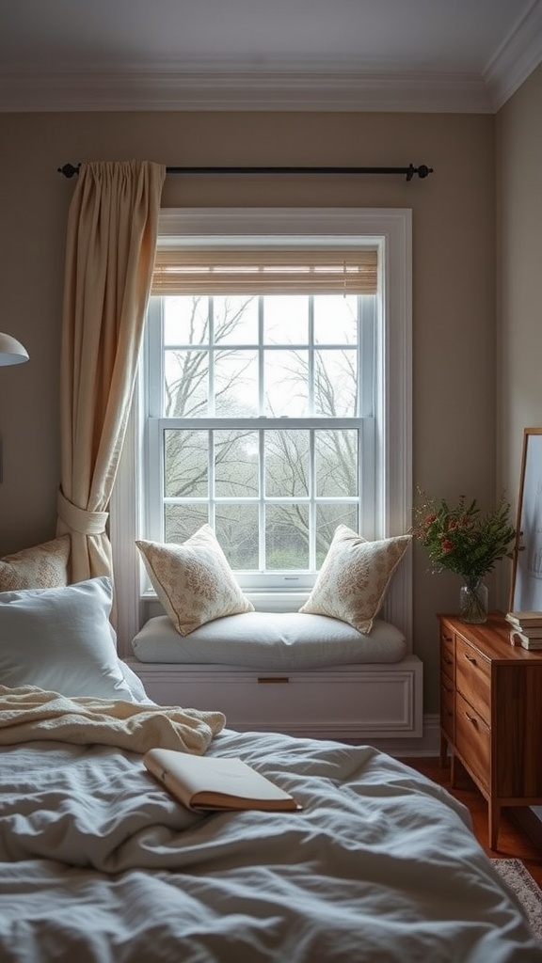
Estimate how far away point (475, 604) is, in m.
3.279
